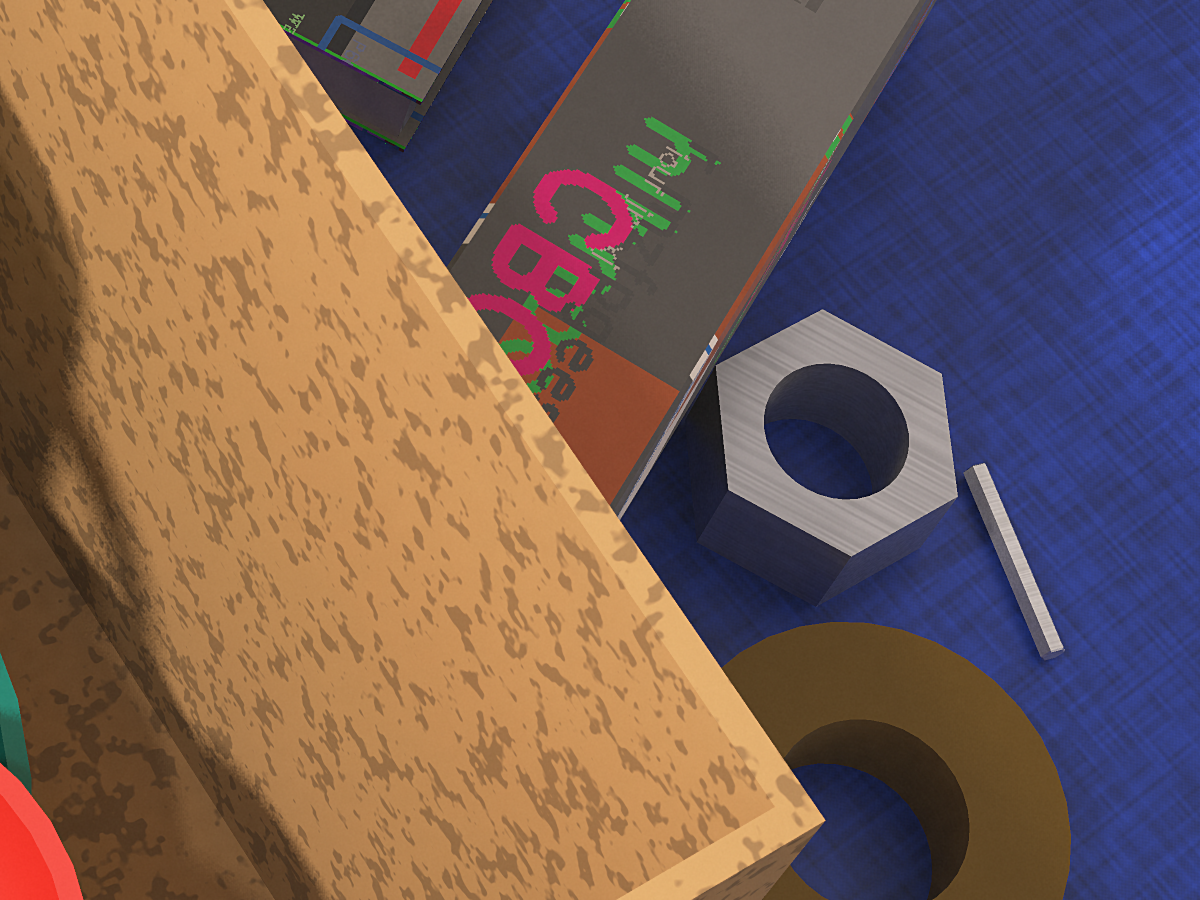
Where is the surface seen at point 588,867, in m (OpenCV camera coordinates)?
(-0.001, 0.051, 0.463)

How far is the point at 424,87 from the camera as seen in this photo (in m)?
0.624

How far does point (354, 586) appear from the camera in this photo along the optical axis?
19.17 inches

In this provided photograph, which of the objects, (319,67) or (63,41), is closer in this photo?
(63,41)

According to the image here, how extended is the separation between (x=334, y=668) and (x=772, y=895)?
98 millimetres

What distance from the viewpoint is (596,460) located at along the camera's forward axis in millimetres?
526

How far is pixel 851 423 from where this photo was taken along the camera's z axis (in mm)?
628

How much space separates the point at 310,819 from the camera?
0.541 metres

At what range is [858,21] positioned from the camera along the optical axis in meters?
0.570

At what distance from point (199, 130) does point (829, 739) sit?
0.584 feet

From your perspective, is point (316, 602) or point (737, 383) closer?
point (316, 602)

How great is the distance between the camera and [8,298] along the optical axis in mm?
552

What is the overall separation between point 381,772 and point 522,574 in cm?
7.6

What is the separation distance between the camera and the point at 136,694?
22.84 inches

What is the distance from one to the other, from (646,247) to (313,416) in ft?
0.281

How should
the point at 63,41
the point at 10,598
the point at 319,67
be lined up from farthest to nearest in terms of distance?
the point at 319,67 > the point at 10,598 > the point at 63,41

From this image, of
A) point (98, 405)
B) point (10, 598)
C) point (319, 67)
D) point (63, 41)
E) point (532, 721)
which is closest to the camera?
point (532, 721)

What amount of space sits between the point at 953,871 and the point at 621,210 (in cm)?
12.0

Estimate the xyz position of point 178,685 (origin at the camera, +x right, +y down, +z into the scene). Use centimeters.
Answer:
(-6.3, 3.5, 56.4)

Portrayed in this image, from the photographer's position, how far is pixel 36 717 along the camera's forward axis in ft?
1.885

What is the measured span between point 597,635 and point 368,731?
0.083 meters

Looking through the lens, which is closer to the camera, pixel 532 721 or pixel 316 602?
pixel 532 721

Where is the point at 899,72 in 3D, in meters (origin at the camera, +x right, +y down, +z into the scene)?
(0.053, -0.067, 0.668)
